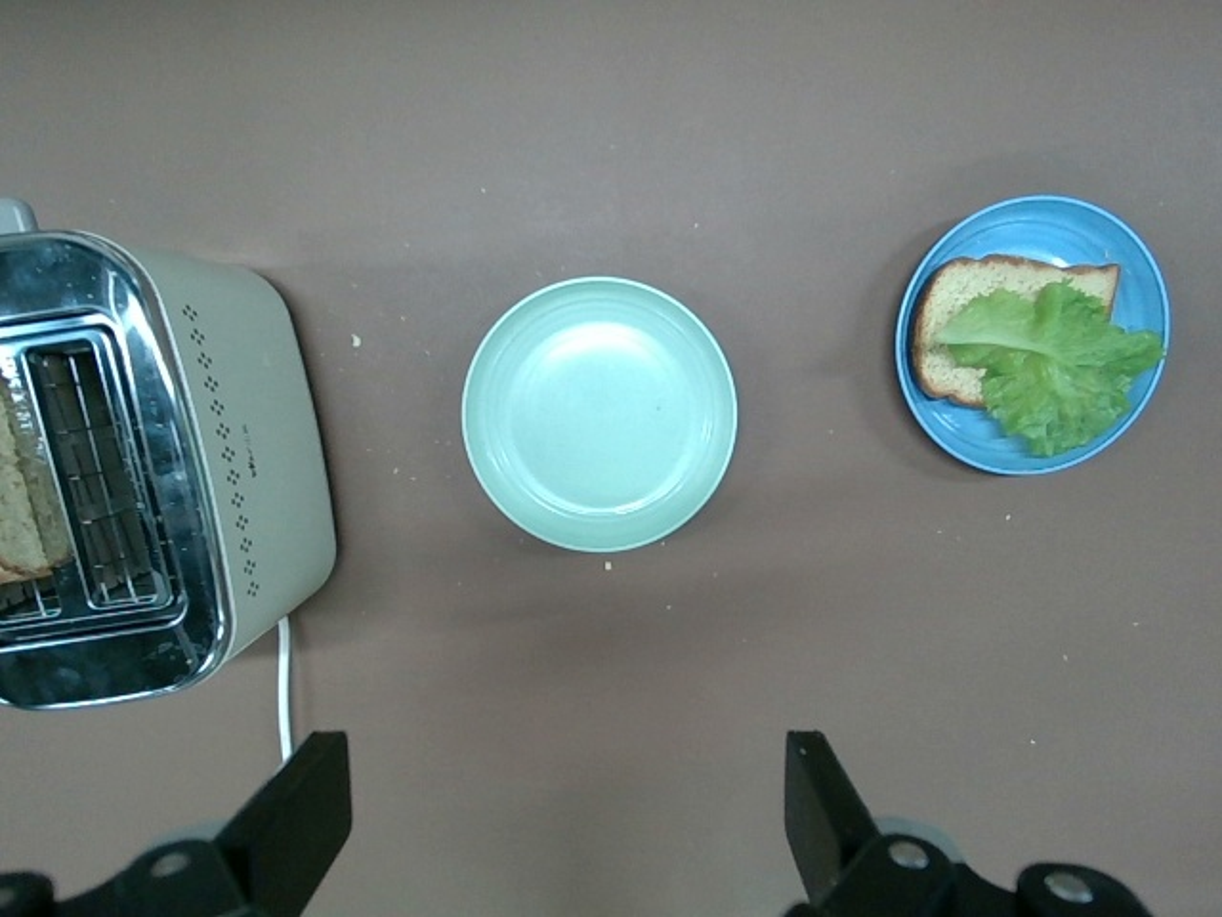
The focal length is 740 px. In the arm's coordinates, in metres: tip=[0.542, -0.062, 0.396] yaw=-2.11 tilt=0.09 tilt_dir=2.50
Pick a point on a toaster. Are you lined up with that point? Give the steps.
Toaster: at (159, 409)
Spot straight below the gripper: (608, 454)
Offset right in the image ≈ -0.224 m
Offset up in the image ≈ 0.056 m
Image right, in the arm's axes = (cos(yaw), sin(yaw)) = (cos(-2.11), sin(-2.11)) = (-0.513, -0.858)
Image up, in the arm's axes = (-sin(yaw), cos(yaw)) = (0.858, -0.513)
Move = offset right × image right + offset up × image up = -0.224 × (-0.513, -0.858) + 0.056 × (0.858, -0.513) = (0.163, 0.163) m
Goal = tip + move = (0.542, -0.062) + (0.163, 0.163) = (0.705, 0.101) m
Length of the move = √(0.163² + 0.163²) = 0.231 m
Lined up (within 0.02 m)? 0.231 ≥ 0.02, so no
